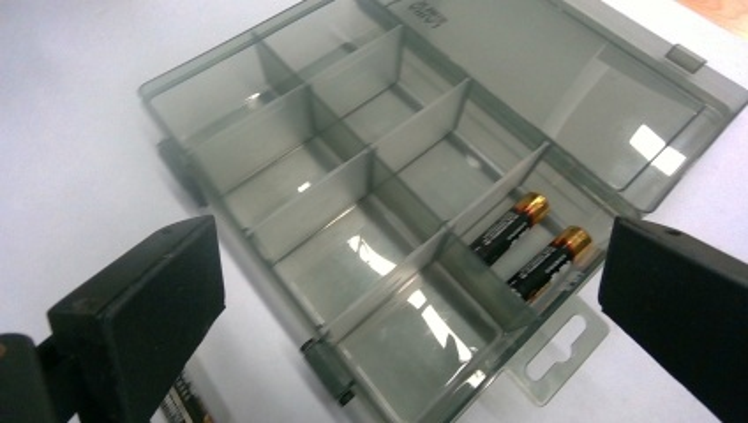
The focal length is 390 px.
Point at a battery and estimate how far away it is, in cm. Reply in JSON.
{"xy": [528, 212], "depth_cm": 18.5}
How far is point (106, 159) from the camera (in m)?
0.215
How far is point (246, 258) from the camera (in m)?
0.191
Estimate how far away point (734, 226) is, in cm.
19.9
